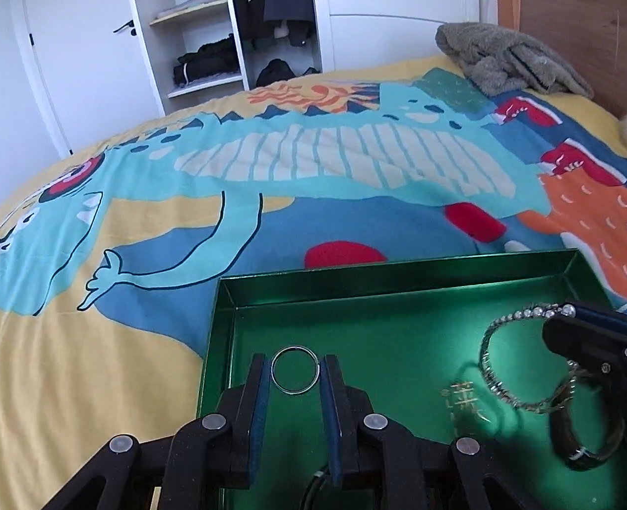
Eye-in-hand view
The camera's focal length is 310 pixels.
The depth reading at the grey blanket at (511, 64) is 0.43 metres.
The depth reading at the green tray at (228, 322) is 0.19 metres.
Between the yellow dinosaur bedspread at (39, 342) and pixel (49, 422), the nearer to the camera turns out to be pixel (49, 422).
